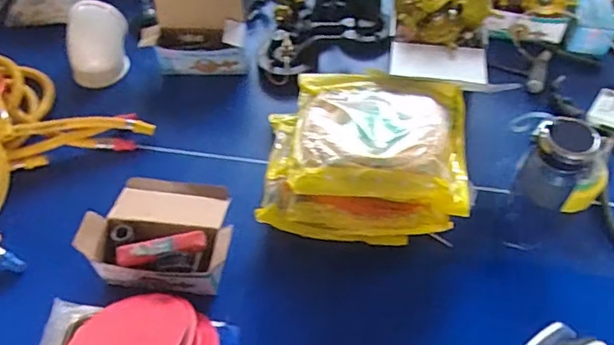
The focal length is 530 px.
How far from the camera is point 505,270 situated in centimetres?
81.0

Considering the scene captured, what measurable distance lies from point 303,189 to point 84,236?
1.044ft

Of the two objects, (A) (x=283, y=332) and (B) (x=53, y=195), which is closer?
(A) (x=283, y=332)

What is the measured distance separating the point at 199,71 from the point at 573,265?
76.0 cm

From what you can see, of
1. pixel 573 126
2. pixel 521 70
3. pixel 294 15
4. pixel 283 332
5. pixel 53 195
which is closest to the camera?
pixel 573 126

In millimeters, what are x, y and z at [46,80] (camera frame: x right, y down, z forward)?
(-504, -177, 1018)

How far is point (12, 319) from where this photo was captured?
801mm

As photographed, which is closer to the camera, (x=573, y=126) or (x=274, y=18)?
(x=573, y=126)

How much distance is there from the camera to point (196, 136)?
3.582ft

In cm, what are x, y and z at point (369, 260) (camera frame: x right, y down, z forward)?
(9.5, 13.3, 80.4)

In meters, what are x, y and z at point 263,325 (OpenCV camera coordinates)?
(-0.063, 0.225, 0.775)

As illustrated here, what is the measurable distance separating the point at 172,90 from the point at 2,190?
369mm

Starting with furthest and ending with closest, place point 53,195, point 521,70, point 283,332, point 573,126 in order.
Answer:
point 521,70 > point 53,195 > point 283,332 > point 573,126

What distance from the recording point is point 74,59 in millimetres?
1003

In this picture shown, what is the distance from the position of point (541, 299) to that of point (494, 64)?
1.556ft

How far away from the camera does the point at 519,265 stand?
2.655 ft

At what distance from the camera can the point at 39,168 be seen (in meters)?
0.916

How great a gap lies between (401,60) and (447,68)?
0.082m

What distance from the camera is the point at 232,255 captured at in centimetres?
81.6

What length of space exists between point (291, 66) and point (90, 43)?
391 millimetres

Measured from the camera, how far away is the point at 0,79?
0.947 metres

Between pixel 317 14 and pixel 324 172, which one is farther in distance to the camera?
pixel 317 14

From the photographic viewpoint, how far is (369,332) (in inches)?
30.16
